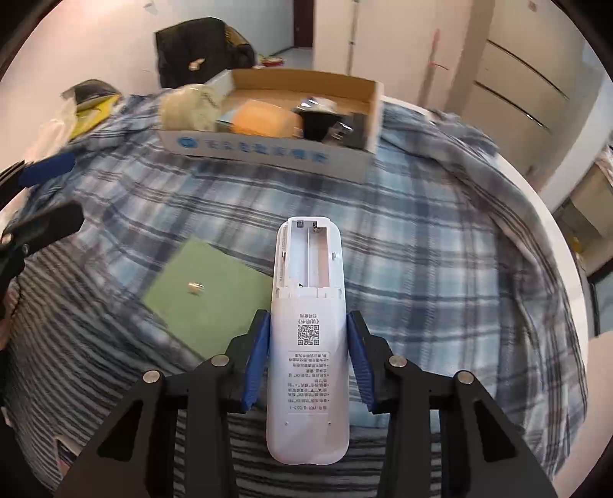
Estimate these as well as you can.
Is there a green envelope in this image? (yes/no) Answer: yes
Tell me the distance between the camera and the white remote. Give it in m. Answer: 0.101
For this image, determine the depth of the surface at (265, 346). Give it in m. Answer: 0.102
how about the plaid cloth at (422, 238), is it farther than 0.093 m from the camera
(yes/no) Answer: yes
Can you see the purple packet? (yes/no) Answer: no
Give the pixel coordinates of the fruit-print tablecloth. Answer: fruit-print tablecloth not visible
Give a pixel on a cardboard box, and its distance along the optical axis in m. Answer: (268, 149), 0.199 m
